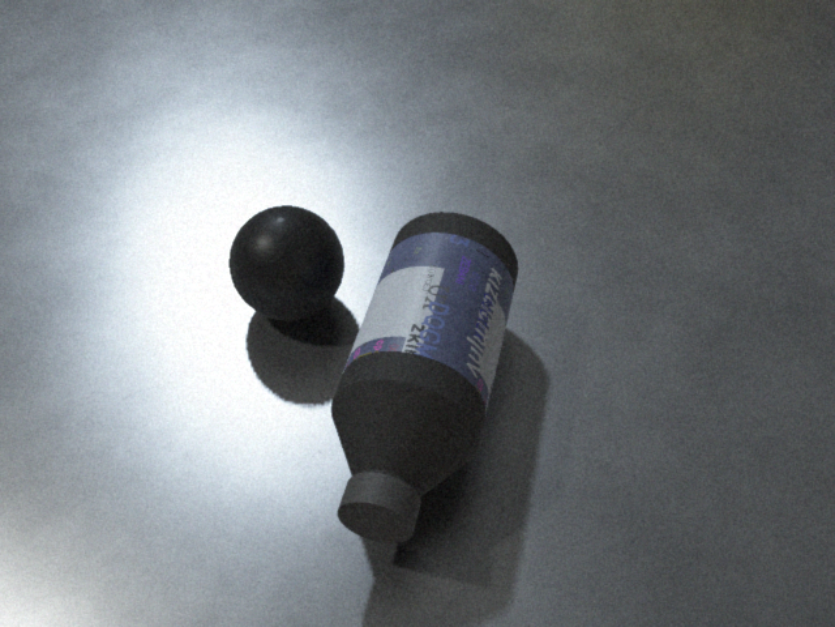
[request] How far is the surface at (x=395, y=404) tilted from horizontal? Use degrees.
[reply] 33
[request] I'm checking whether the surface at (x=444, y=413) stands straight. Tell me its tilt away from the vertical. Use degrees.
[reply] 42
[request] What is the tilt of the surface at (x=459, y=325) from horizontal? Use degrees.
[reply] 28
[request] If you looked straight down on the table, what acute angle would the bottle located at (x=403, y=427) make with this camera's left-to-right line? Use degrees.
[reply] 76
